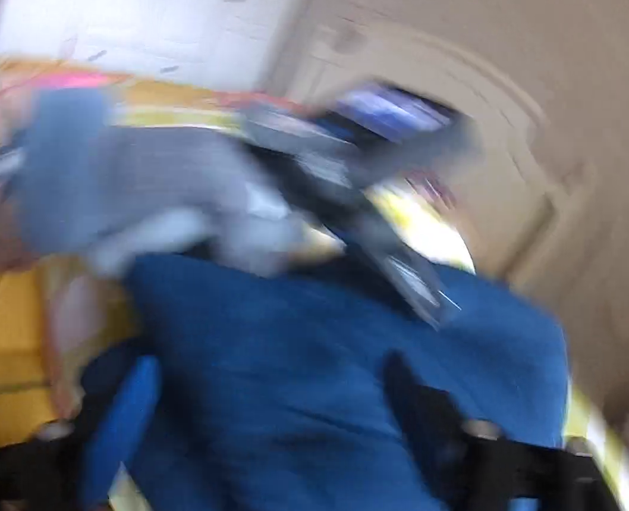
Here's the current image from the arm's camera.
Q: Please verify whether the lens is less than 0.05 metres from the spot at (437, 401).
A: nope
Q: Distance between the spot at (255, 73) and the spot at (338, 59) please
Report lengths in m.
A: 0.73 metres
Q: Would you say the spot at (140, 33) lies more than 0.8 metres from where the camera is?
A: yep
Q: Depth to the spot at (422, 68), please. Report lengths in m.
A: 1.37 metres
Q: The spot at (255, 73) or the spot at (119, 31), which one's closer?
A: the spot at (119, 31)
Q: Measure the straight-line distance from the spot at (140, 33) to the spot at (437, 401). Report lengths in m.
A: 2.19 metres
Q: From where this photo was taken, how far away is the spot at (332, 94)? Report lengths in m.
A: 1.71 metres
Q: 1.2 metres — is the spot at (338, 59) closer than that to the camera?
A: nope
